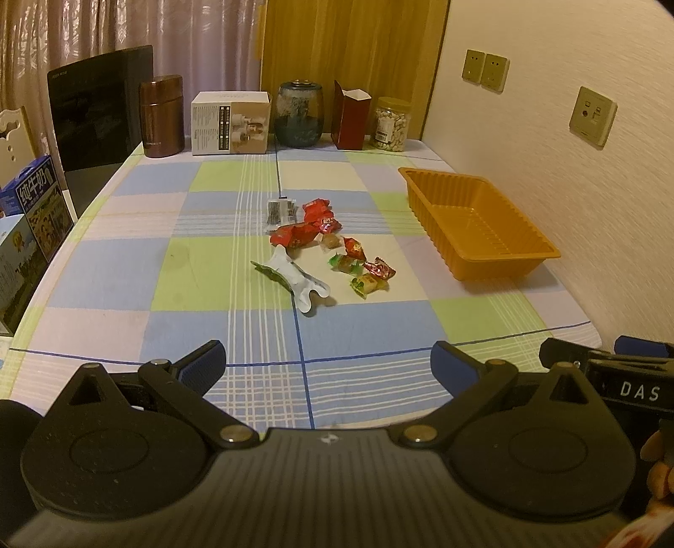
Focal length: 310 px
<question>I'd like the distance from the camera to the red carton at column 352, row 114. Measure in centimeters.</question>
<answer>71.5</answer>
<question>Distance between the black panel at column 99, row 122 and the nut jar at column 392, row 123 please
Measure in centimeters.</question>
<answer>90.1</answer>
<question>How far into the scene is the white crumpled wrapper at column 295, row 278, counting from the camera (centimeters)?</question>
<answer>37.9</answer>
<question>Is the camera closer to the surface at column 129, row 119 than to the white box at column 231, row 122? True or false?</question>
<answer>false</answer>
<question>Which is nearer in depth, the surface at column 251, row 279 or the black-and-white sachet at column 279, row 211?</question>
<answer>surface at column 251, row 279</answer>
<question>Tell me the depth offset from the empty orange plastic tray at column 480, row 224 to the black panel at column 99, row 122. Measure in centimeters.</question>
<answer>15.2</answer>
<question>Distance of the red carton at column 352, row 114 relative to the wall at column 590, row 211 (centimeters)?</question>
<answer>57.7</answer>
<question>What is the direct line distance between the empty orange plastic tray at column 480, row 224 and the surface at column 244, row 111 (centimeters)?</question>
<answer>56.5</answer>
